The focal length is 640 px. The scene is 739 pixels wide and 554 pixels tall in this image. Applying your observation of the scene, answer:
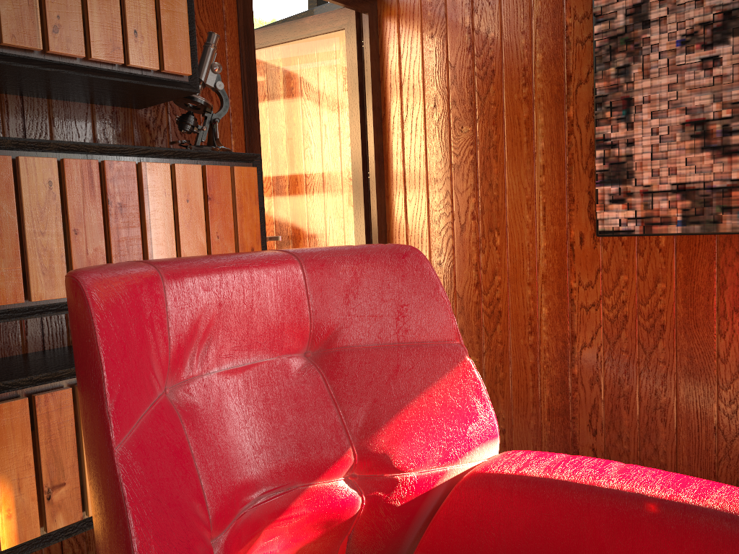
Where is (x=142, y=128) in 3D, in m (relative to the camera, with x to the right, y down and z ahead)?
(-0.68, -0.44, 1.91)

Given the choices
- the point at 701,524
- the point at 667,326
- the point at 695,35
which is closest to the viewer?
the point at 701,524

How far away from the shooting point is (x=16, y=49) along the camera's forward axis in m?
1.37

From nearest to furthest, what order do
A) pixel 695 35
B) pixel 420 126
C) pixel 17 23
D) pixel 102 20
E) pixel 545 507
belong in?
pixel 545 507 → pixel 17 23 → pixel 102 20 → pixel 695 35 → pixel 420 126

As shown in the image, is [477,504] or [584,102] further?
[584,102]

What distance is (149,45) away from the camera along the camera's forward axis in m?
1.57

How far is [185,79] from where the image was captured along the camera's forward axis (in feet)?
5.53

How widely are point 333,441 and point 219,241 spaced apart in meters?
0.95

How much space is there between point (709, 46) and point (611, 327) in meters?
0.92

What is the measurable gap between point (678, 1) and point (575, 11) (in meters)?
0.35

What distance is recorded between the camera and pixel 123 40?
1553 mm

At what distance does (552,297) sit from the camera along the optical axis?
2322mm

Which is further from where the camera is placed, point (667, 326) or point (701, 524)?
point (667, 326)

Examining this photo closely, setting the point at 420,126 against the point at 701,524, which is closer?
the point at 701,524

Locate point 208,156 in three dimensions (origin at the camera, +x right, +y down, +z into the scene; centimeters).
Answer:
(-44, -33, 174)

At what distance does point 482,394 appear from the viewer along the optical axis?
97 centimetres

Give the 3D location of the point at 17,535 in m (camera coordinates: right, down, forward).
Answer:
(-0.75, 0.55, 1.36)

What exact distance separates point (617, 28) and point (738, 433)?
1317 mm

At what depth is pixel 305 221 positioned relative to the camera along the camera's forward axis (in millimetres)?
2956

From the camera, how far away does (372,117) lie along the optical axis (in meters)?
2.70

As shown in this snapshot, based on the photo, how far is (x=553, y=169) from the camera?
2.27 metres

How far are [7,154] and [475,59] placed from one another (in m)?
1.69

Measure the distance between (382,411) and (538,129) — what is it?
5.39ft
